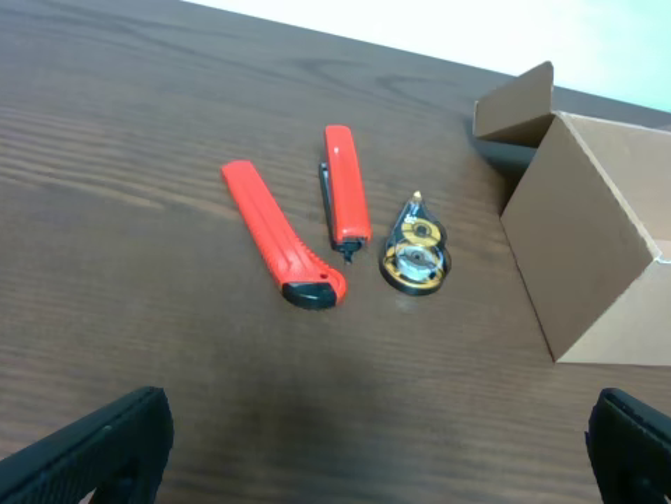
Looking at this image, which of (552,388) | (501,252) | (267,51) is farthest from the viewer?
(267,51)

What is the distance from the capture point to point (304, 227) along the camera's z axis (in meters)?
0.321

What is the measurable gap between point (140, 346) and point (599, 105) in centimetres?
60.0

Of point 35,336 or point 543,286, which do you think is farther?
point 543,286

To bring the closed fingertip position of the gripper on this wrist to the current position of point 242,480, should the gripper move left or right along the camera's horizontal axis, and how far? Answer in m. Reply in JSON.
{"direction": "left", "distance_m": 0.049}

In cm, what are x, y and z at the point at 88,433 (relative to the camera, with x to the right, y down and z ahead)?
(-3.9, 2.9, 7.5)

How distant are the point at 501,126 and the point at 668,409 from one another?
0.236 metres

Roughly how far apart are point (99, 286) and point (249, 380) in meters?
0.102

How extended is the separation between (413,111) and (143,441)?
0.431 m

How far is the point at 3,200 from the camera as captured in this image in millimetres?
297

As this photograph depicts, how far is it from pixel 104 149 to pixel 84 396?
19.5 cm

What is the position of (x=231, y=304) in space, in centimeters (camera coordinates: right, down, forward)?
(-6.0, 3.0, 27.0)

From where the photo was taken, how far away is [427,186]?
37.7 cm

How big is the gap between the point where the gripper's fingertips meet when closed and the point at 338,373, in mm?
158

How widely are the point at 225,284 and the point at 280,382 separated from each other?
0.072m

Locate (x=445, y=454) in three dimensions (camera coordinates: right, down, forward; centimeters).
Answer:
(5.6, 10.3, 22.6)

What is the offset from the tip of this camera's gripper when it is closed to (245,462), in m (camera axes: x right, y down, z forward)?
(-0.049, 0.063, 0.117)

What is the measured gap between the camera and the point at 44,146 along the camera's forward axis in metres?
0.337

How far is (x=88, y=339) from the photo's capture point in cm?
24.3

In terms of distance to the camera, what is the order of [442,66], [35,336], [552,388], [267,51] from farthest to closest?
[442,66] > [267,51] > [552,388] > [35,336]

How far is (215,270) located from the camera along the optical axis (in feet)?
0.935

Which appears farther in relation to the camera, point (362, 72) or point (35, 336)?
point (362, 72)

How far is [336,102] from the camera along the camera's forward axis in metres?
0.446

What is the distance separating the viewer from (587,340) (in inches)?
10.17

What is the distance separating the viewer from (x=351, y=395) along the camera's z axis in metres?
0.241

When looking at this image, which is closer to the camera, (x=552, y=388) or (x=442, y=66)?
(x=552, y=388)

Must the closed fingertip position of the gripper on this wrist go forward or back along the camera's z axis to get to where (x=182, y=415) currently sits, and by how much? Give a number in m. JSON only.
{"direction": "forward", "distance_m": 0.128}
